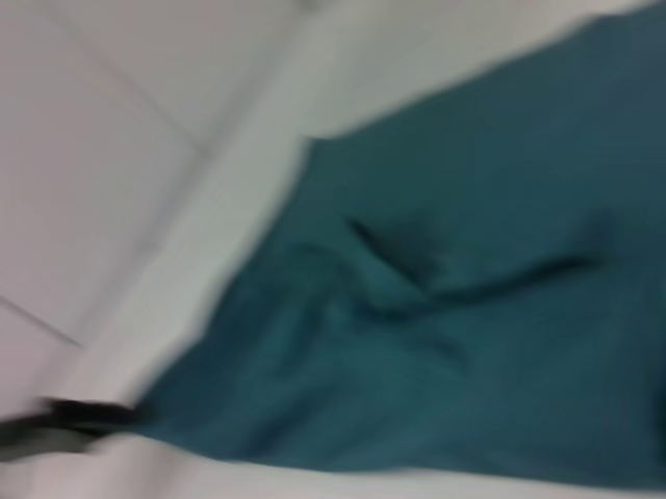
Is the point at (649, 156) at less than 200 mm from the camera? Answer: no
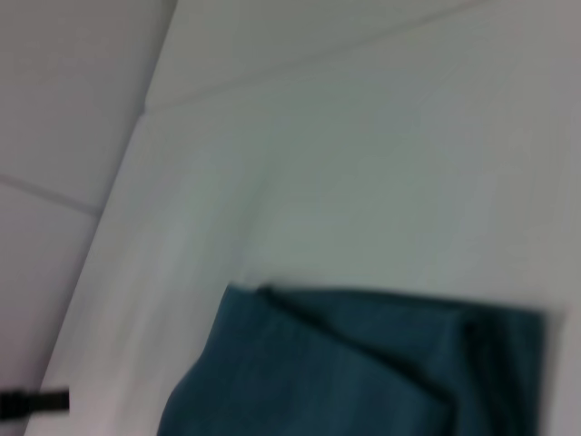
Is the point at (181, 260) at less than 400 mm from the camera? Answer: no
